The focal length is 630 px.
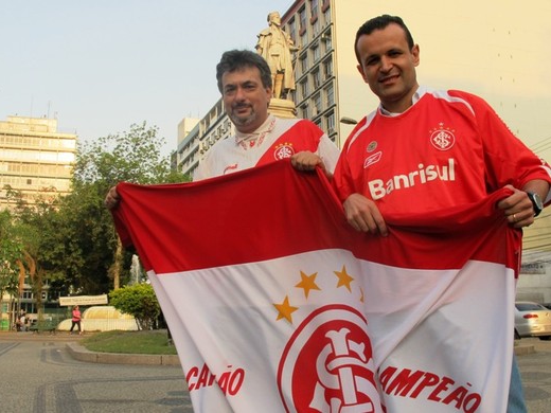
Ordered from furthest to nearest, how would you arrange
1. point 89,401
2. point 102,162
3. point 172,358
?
point 102,162, point 172,358, point 89,401

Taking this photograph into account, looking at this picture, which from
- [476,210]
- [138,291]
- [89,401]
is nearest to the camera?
[476,210]

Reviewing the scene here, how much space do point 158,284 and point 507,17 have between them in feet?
193

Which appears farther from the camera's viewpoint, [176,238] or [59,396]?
[59,396]

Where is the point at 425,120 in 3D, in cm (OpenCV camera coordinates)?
(62, -36, 259)

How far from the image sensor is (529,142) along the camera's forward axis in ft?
180

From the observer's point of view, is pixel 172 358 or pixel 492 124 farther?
pixel 172 358

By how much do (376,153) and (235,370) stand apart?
1190mm

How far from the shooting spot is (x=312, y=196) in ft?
9.56

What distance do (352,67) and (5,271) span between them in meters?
32.8

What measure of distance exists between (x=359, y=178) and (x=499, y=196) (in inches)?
24.9

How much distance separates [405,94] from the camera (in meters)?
2.71

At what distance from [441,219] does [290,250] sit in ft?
2.74

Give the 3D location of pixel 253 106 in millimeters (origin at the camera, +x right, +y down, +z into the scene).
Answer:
(-126, -581, 3627)

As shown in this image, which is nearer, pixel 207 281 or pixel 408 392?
pixel 408 392

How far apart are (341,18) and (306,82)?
7876 millimetres

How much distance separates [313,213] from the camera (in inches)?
116

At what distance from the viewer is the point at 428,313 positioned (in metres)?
2.37

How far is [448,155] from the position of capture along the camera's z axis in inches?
97.6

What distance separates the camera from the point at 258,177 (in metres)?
3.16

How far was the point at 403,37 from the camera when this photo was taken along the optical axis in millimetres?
2668

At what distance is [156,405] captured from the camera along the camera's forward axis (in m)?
6.11

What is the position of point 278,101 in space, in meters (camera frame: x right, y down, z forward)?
(0.06, -2.32, 13.76)
